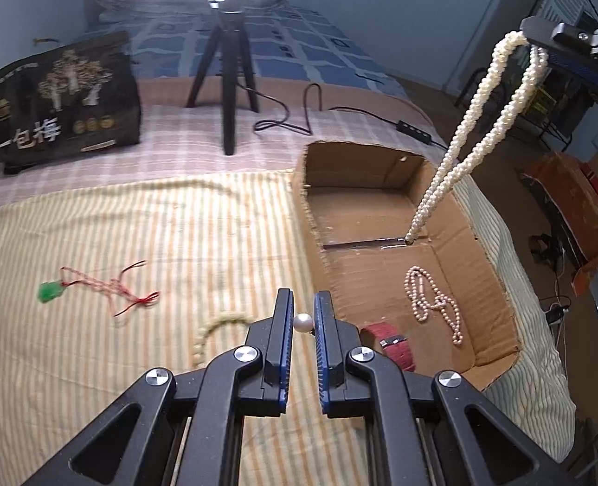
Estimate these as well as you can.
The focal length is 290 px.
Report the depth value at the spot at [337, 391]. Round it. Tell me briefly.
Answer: Looks like 7cm.
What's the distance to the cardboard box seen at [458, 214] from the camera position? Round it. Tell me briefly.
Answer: It's 28cm away.
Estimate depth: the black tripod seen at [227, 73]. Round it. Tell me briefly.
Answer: Approximately 28cm.
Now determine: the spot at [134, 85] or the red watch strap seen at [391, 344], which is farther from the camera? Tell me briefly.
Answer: The spot at [134, 85] is further.
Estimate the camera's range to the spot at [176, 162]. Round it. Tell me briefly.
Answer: Its depth is about 30cm.
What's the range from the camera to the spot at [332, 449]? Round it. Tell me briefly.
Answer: I'd say 18cm.
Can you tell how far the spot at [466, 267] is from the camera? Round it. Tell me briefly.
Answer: The spot at [466, 267] sits about 27cm away.
